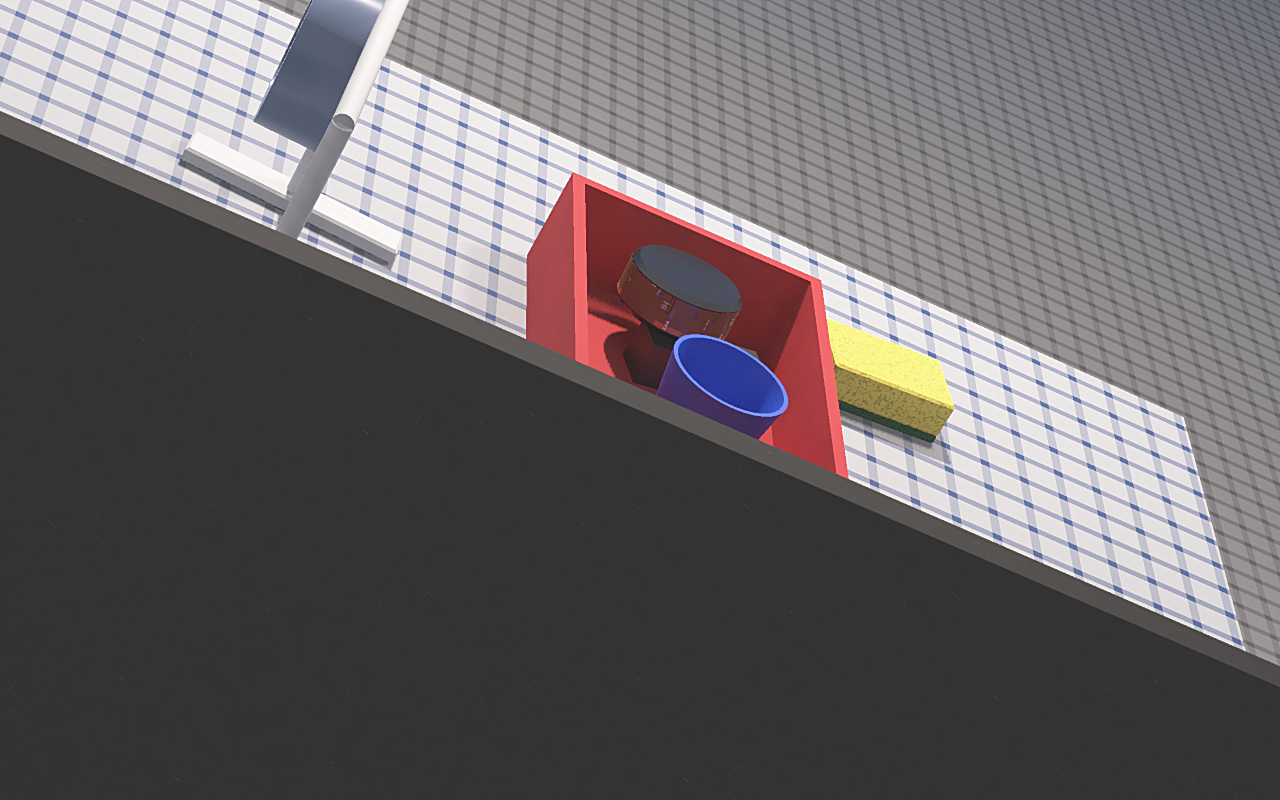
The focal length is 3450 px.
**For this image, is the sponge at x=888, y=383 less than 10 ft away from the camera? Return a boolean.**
true

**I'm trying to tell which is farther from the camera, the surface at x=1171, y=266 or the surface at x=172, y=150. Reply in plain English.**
Farther: the surface at x=1171, y=266

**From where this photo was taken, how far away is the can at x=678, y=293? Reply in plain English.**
Depth: 7.8 ft.

